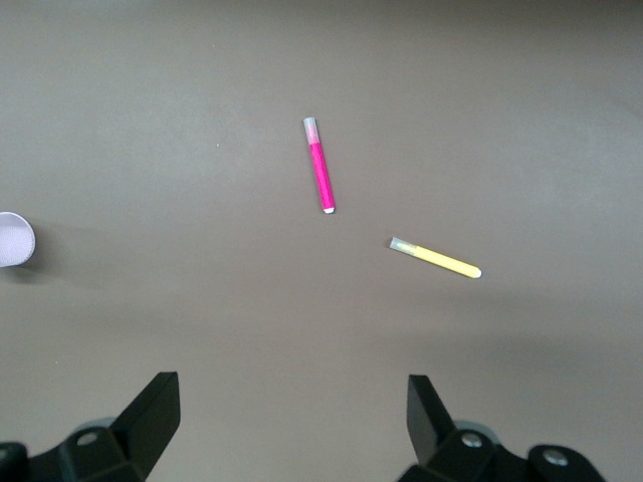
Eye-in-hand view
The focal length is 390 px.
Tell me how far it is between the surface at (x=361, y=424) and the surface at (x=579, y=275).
It comes to 382 mm.

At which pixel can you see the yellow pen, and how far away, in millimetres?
(x=436, y=259), 544 mm

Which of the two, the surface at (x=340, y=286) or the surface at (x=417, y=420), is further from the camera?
The surface at (x=340, y=286) is more distant.

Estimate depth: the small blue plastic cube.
I don't see the small blue plastic cube anywhere in the frame.

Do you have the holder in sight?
Yes.

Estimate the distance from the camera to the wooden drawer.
I don't see the wooden drawer anywhere in the frame.

